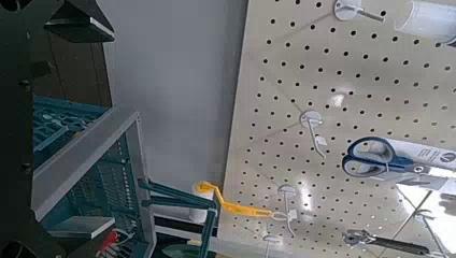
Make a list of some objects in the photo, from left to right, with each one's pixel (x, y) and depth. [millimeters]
teal plastic crate: [108, 189], 377 mm
white cylinder: [199, 216], 448 mm
yellow plastic tool: [203, 187], 428 mm
metal pegboard hook: [270, 240], 585 mm
metal pegboard hook: [288, 191], 495 mm
metal pegboard hook: [310, 119], 405 mm
white pegboard: [312, 84], 377 mm
blue-handled scissors: [372, 156], 328 mm
metal pegboard hook: [421, 215], 476 mm
white cylinder: [426, 19], 232 mm

